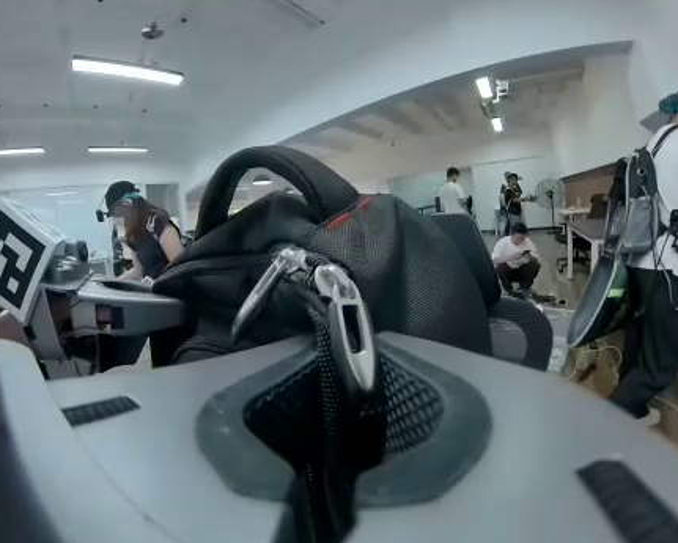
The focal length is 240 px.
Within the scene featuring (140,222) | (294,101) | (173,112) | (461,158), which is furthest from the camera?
(461,158)

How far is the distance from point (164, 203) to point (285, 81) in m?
4.67

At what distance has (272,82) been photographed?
99.82 inches

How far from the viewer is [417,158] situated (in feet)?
15.77

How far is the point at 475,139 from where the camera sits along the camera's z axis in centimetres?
441.1

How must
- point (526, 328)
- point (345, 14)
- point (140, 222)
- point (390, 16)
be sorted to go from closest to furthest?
point (526, 328), point (140, 222), point (390, 16), point (345, 14)

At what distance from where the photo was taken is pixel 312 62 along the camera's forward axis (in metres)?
2.06

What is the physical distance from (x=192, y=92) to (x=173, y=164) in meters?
2.44

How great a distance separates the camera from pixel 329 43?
6.031ft

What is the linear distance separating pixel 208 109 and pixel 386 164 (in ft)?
13.43

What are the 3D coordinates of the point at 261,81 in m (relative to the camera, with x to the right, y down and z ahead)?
(-1.181, -2.692, 2.657)

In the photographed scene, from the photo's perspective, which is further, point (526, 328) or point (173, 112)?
point (173, 112)

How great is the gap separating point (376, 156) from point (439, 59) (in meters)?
3.79

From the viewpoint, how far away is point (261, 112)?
2.82 meters

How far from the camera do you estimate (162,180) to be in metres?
4.89

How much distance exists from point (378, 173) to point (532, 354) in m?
5.36

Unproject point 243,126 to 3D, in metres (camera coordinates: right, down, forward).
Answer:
(-1.598, -2.257, 3.214)

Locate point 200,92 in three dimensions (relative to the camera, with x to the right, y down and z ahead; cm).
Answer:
(-256.5, -304.1, 312.4)

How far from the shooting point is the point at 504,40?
956mm

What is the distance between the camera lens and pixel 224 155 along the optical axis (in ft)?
12.55

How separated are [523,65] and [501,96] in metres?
2.32

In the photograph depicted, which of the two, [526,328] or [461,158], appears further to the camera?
[461,158]
